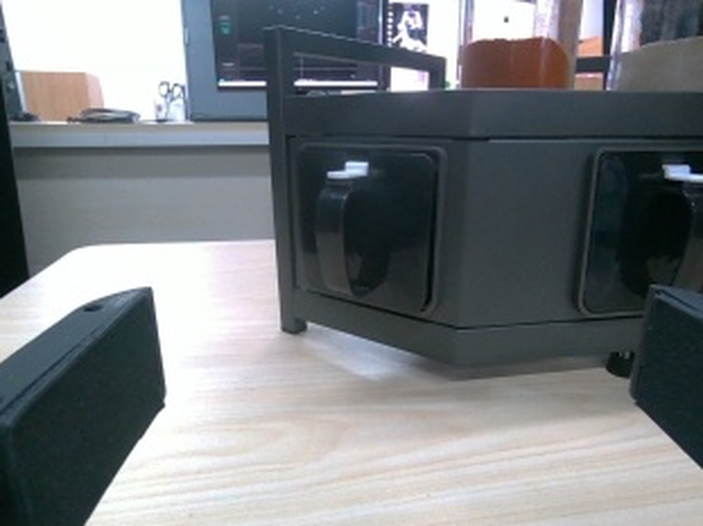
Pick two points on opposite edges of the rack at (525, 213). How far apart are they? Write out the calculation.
True span ~ 11.8 cm
Edge pixels: (520, 359), (553, 90)
Apparent span = sqrt((553 - 520)**2 + (359 - 90)**2) = 271 px
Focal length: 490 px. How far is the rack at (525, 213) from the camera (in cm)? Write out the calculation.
Depth = focal length * true span / apparent span = 490 * 11.8 / 271 = 21.3 cm
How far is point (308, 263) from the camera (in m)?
0.258
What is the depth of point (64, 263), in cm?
44.7
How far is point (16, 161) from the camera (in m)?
1.454
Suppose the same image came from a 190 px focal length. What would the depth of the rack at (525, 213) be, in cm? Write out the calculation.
Depth = focal length * true span / apparent span = 190 * 11.8 / 271 = 8.3 cm
